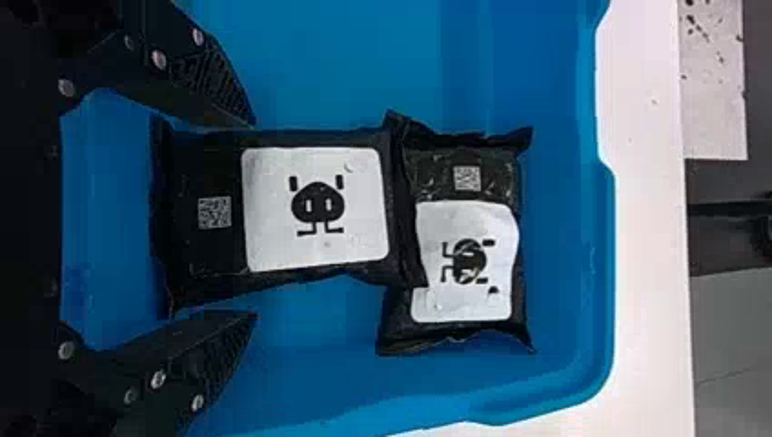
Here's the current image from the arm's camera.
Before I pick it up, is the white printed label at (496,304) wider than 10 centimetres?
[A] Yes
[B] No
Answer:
[B] No
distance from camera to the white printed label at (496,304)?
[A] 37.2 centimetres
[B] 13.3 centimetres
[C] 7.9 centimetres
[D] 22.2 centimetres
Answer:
[D] 22.2 centimetres
